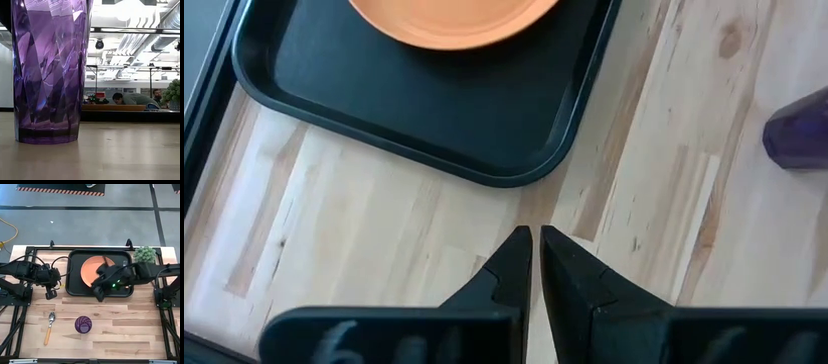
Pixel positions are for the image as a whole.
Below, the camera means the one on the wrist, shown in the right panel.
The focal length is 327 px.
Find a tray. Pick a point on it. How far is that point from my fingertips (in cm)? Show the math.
Where the fingertips would meet: at (538, 242), depth ~ 11.0 cm
Tray: at (485, 141), depth ~ 32.0 cm
Ahead = object depth - fingertip depth = 32.0 - 11.0 = 21.0 cm
Right of the fingertips ~ -3.3 cm
Down from the fingertips ~ -6.1 cm
Distance = sqrt(ahead**2 + right**2 + down**2) = sqrt(21.0**2 + (-3.3)**2 + (-6.1)**2) = 22.1 cm
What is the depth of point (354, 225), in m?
0.325
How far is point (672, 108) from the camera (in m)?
0.310
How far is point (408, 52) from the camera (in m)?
0.334
